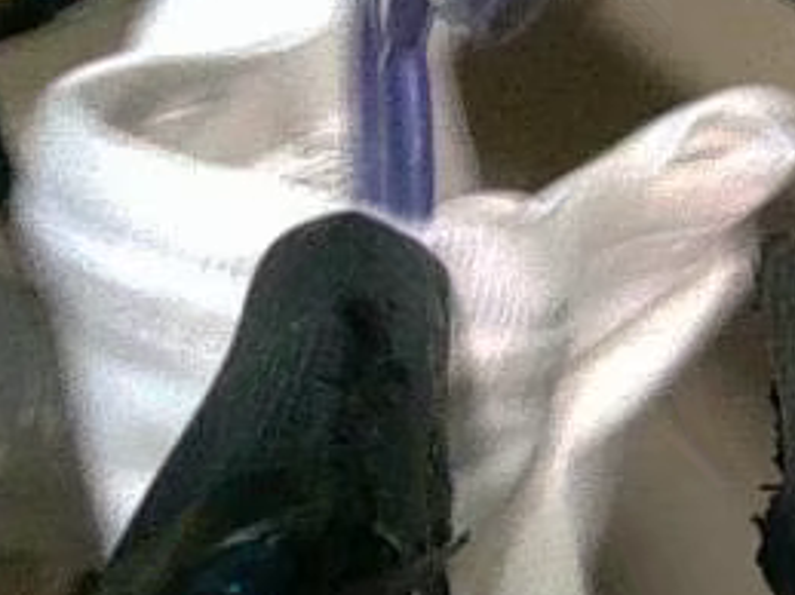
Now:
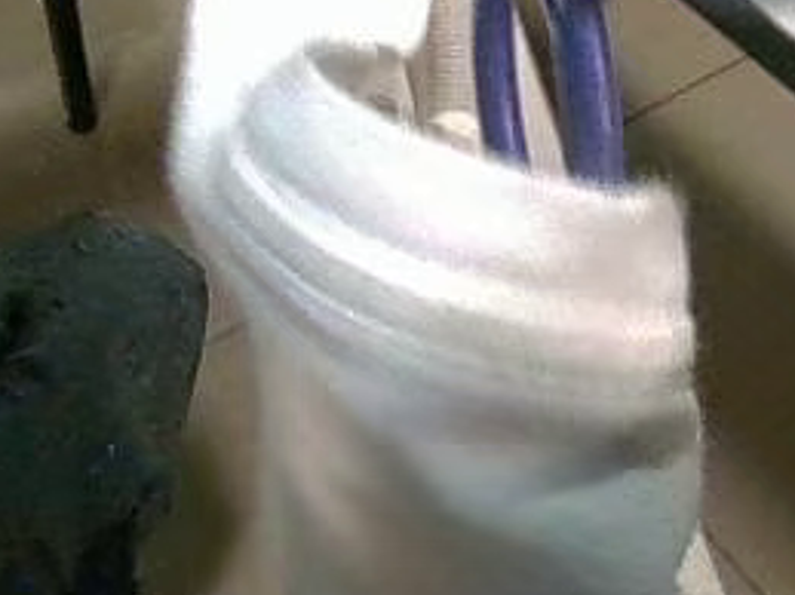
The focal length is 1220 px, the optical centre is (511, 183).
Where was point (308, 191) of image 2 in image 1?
moved
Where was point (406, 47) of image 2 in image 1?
moved
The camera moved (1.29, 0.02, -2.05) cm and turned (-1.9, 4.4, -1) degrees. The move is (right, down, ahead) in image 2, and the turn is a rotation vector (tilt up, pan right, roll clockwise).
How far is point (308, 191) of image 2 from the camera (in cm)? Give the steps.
Same point in image 1: it moved, so can't triangulate
Depth: about 9.2 cm
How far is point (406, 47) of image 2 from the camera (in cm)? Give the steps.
Same point in image 1: it moved, so can't triangulate
Depth: about 14.2 cm
